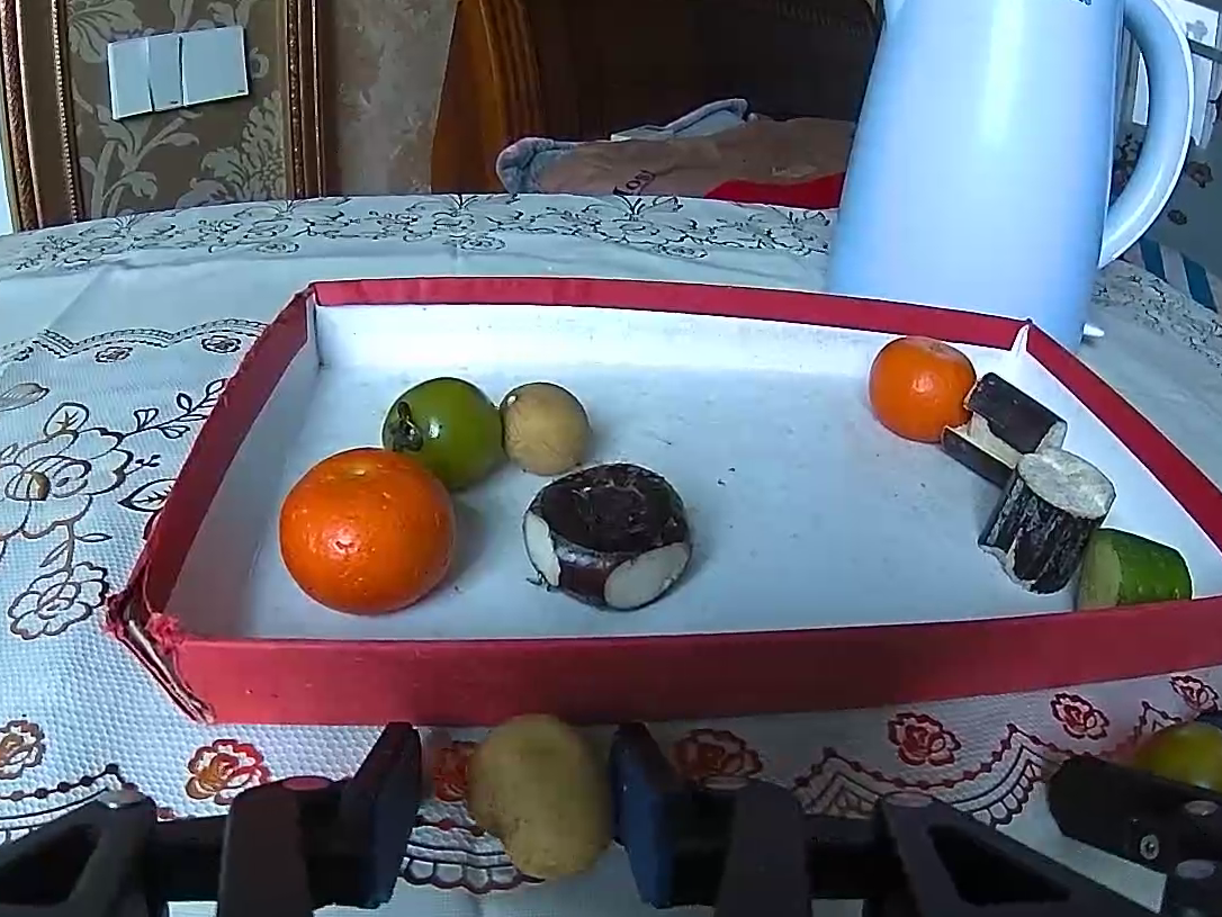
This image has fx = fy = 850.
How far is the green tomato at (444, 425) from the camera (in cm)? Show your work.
True span ≈ 3.6 cm
Opposite edges: (399, 396), (500, 463)
Apparent span = sqrt((500 - 399)^2 + (463 - 396)^2) = 121 px
Distance = focal length * true span / apparent span = 850 * 3.6 / 121 = 25.3 cm
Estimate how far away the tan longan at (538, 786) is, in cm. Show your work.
True span ≈ 2.9 cm
Opposite edges: (536, 714), (541, 880)
Apparent span = sqrt((541 - 536)^2 + (880 - 714)^2) = 166 px
Distance = focal length * true span / apparent span = 850 * 2.9 / 166 = 14.8 cm
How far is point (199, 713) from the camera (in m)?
0.173
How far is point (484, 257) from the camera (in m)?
0.453
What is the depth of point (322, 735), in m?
0.178
